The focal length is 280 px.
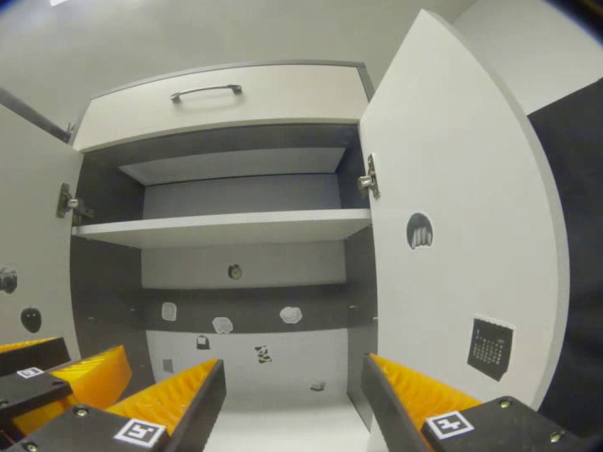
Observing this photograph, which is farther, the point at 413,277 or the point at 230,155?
the point at 230,155

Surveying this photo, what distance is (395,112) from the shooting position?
0.838 feet

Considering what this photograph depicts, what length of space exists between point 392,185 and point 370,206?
0.085 metres

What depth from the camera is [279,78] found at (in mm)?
367

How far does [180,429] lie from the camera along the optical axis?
0.060 metres

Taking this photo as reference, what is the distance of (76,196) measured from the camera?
320 millimetres

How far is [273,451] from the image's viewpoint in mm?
318

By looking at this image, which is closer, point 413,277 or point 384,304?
point 413,277

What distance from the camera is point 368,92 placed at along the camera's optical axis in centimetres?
37.8

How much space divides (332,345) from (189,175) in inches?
20.65

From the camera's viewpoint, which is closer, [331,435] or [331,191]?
[331,435]

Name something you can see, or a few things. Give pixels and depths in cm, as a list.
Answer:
- cabinet floor [287, 437]: 37.0 cm
- shelf [223, 228]: 35.9 cm

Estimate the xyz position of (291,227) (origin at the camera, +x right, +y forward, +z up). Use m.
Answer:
(-0.014, 0.381, -0.002)

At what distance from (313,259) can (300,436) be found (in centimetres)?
42.5

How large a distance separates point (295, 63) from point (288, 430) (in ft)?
2.526

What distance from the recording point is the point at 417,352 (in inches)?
8.77

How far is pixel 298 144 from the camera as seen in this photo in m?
0.431

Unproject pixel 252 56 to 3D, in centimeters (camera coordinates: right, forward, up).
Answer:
(-15.1, 72.7, 64.2)
